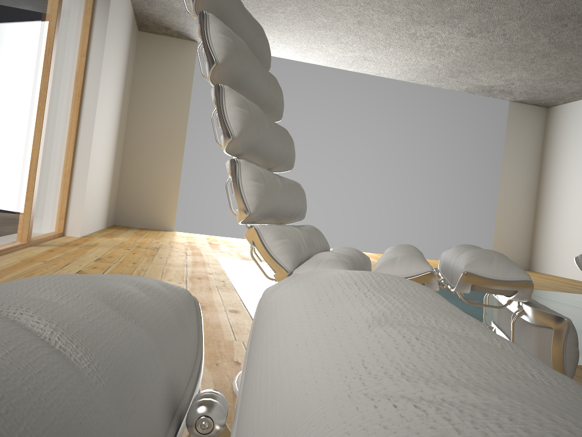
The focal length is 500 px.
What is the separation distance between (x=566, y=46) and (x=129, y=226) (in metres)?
5.33

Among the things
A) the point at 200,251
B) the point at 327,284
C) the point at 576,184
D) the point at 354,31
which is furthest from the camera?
the point at 576,184

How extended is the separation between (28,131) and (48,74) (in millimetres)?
446

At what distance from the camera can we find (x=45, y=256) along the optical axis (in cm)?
290

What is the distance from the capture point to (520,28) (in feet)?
15.9

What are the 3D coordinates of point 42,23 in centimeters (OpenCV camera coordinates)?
(-149, -108, 303)

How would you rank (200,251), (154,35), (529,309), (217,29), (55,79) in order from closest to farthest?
(529,309) < (217,29) < (55,79) < (200,251) < (154,35)

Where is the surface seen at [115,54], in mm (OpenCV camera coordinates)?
(-1687, -1427, 4848)

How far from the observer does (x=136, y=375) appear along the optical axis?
218 mm

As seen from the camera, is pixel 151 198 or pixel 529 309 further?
pixel 151 198

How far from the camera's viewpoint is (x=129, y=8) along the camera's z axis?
5.33m

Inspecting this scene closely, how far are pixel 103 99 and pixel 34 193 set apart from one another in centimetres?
152

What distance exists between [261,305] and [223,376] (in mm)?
984

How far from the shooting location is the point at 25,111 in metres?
2.92

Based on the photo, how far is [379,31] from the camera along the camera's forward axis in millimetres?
5365

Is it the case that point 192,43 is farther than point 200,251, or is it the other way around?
point 192,43

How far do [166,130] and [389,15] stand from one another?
10.1 ft

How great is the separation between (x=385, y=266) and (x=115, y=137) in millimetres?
5101

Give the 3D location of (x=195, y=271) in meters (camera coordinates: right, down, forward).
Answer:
(-0.57, 0.41, 3.03)

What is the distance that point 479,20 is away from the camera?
4775mm

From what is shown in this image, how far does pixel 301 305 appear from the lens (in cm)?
23

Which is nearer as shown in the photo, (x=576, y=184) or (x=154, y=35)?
(x=154, y=35)

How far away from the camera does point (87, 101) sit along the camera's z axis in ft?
13.9
